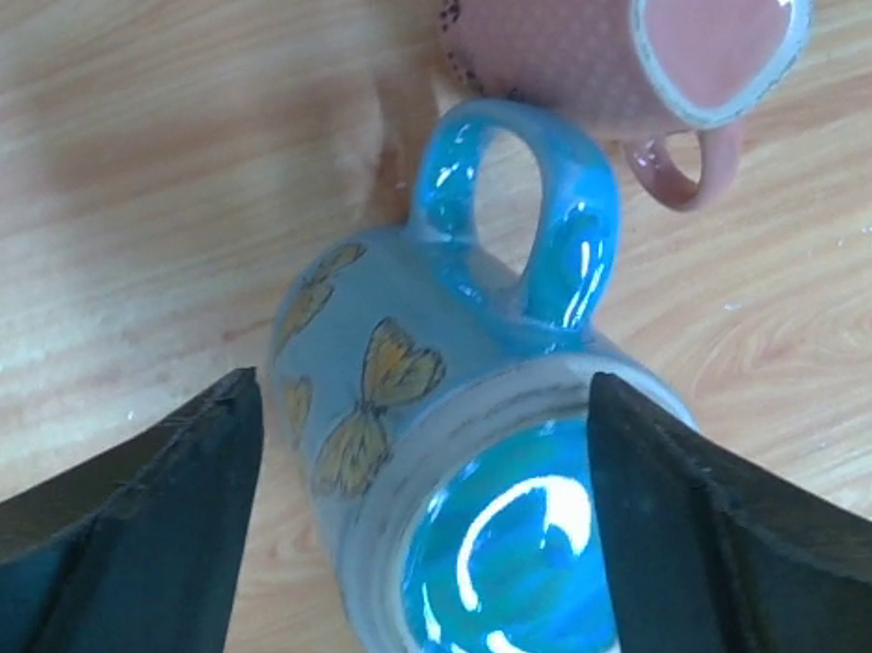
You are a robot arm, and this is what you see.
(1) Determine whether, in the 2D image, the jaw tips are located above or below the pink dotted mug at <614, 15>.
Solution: Below.
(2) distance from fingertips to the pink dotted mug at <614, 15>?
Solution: 8.8 centimeters.
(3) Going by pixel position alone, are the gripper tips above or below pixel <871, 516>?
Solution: Above.
